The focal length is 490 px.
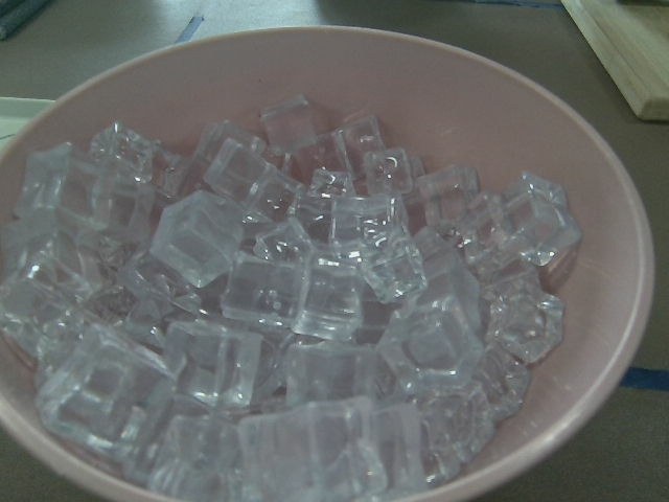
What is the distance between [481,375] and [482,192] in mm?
79

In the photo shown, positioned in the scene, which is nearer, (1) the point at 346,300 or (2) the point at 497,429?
(2) the point at 497,429

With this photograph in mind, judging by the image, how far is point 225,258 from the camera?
177mm

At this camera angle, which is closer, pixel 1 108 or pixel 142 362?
pixel 142 362

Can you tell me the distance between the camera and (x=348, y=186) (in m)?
0.22

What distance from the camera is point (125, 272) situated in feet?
0.56

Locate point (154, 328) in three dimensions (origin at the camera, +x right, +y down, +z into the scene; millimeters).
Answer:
(-62, 26, 166)

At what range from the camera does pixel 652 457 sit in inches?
7.50

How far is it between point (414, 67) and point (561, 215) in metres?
0.09

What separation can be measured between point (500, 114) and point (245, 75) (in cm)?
11.4

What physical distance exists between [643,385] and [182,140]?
9.10 inches

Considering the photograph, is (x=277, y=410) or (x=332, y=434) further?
(x=277, y=410)

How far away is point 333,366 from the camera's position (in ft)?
0.50

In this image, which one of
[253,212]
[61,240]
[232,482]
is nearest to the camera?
[232,482]

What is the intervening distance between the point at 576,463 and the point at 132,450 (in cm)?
16.4

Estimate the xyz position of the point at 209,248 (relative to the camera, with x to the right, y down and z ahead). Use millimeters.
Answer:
(-45, -2, 175)

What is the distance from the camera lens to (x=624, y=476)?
186mm

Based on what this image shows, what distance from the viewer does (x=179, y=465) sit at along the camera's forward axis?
0.368 feet

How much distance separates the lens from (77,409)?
0.12m

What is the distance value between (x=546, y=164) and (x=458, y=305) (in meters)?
0.07

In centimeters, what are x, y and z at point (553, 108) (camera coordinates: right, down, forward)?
(8.0, -5.3, 17.7)

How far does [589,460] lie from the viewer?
0.19 meters

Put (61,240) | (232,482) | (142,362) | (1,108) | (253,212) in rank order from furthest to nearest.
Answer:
1. (1,108)
2. (253,212)
3. (61,240)
4. (142,362)
5. (232,482)
